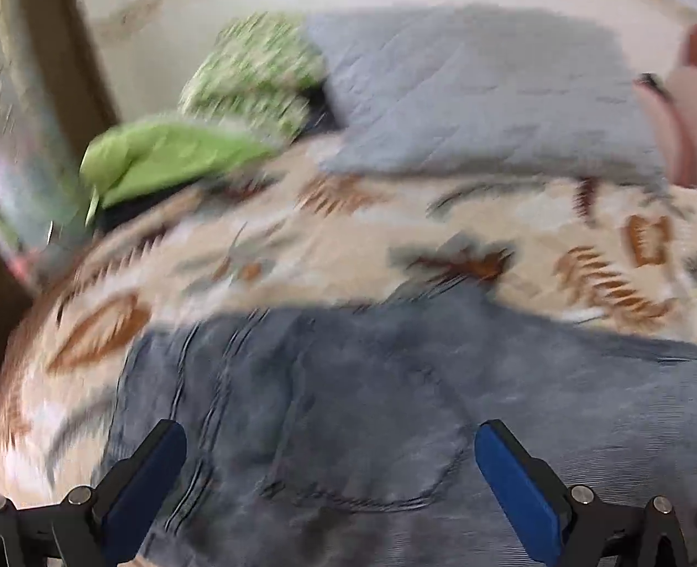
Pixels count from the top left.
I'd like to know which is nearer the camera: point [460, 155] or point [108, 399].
point [108, 399]

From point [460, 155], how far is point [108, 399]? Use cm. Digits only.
53.2

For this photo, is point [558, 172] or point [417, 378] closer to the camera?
point [417, 378]

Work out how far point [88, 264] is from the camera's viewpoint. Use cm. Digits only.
41.6

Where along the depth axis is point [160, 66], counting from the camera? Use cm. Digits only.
81.7

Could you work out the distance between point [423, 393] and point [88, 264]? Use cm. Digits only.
50.8

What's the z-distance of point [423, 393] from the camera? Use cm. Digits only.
21.2

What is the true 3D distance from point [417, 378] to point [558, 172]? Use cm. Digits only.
45.9

